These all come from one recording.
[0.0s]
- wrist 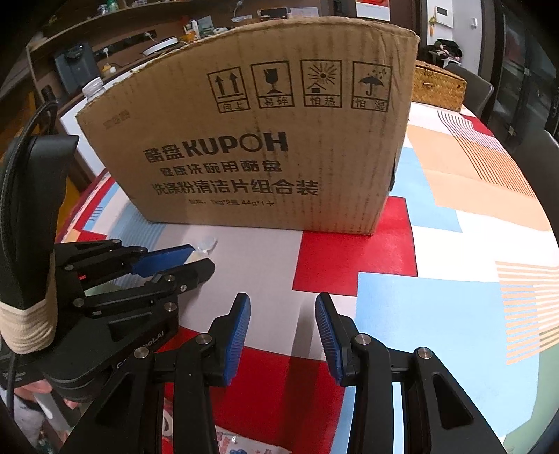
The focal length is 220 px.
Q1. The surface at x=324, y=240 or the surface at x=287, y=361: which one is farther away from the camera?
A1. the surface at x=324, y=240

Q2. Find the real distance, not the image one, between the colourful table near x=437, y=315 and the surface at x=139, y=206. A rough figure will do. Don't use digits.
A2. twenty-eight centimetres

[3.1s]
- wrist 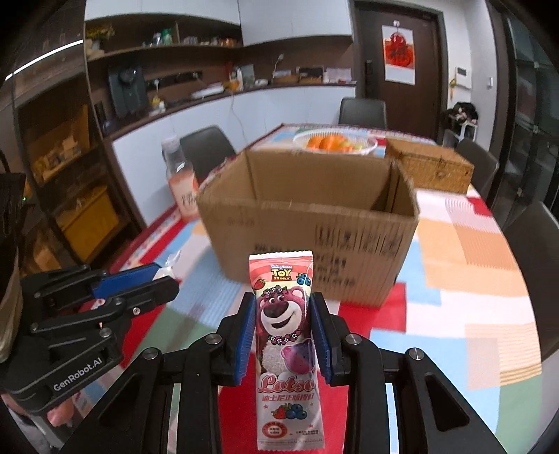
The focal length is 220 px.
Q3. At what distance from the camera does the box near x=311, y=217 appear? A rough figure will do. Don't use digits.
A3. nineteen centimetres

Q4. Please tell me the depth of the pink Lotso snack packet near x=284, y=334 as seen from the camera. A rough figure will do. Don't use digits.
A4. ten centimetres

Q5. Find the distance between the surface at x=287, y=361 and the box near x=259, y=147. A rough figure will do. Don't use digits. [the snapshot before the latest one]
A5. thirteen centimetres

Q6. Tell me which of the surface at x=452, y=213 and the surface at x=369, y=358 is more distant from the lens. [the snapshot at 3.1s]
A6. the surface at x=452, y=213

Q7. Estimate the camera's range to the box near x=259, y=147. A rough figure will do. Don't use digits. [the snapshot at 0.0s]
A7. eleven centimetres

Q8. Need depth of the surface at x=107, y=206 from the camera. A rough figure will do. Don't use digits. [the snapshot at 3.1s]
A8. eighty-four centimetres

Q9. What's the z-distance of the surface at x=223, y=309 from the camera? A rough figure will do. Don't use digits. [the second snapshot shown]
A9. twenty-nine centimetres

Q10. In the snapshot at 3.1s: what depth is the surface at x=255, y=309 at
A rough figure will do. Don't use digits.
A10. eleven centimetres

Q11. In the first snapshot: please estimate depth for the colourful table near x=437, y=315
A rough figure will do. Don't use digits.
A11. twelve centimetres

